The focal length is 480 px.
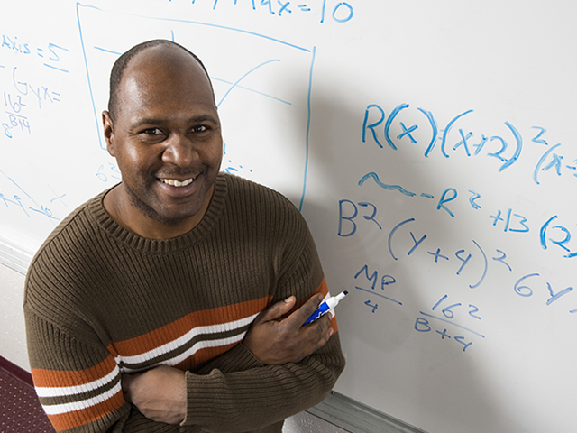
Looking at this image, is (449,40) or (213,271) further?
(213,271)

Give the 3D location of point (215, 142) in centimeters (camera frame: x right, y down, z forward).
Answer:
(-12, -12, 76)

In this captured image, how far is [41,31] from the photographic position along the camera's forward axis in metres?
1.07

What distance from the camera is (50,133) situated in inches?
47.9

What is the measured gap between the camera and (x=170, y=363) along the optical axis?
0.95 m

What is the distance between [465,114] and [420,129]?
0.07 meters

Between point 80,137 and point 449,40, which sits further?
point 80,137

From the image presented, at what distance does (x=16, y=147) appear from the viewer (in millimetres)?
1314

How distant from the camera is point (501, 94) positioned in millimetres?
704

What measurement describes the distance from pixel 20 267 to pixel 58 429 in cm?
89

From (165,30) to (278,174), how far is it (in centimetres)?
35

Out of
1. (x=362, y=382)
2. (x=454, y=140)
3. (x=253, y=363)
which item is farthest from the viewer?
(x=362, y=382)

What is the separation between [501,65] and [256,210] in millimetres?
462

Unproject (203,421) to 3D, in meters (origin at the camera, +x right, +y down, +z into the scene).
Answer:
(-0.16, 0.38, 0.88)

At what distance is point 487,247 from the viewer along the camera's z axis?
833 millimetres

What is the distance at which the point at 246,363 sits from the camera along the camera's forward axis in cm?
96

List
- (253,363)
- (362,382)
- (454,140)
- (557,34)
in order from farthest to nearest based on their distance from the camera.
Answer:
(362,382)
(253,363)
(454,140)
(557,34)

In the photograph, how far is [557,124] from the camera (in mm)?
689

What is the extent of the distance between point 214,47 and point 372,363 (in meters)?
0.77

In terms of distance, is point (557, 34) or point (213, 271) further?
point (213, 271)

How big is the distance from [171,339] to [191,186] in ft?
1.10

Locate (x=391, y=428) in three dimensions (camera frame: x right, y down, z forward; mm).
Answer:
(253, 519, 1180)

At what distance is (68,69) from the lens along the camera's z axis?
108 centimetres
